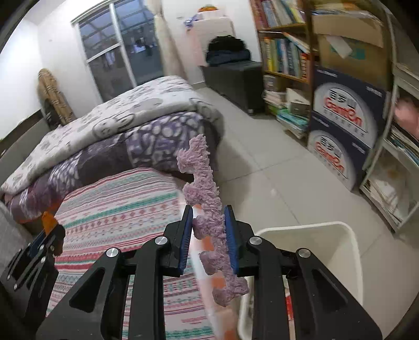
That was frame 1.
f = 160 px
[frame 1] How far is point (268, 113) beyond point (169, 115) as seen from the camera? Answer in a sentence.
The distance from the camera to point (268, 113) exceeds that to point (169, 115) by 0.622 m.
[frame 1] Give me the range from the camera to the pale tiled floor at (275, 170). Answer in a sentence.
The pale tiled floor at (275, 170) sits 0.740 m from the camera.
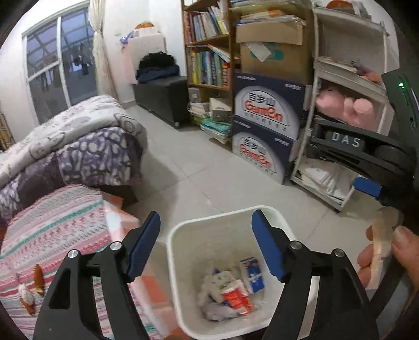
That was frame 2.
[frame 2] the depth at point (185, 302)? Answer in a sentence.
From the lens, point (185, 302) is about 0.205 m away.
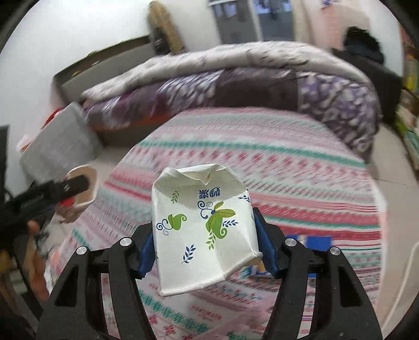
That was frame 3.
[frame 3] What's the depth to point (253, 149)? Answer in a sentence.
The depth of point (253, 149) is 0.306 m.
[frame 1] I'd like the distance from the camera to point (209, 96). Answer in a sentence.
From where the picture was taken, point (209, 96) is about 1.847 m away.
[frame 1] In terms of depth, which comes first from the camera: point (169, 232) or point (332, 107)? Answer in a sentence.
For point (169, 232) versus point (332, 107), closer to the camera is point (169, 232).
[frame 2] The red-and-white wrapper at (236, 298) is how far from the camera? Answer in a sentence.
The distance between the camera and the red-and-white wrapper at (236, 298) comes out to 0.304 m.
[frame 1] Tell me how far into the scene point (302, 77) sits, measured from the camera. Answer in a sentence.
The camera is separated from point (302, 77) by 0.627 m.
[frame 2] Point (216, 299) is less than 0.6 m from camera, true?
Yes.
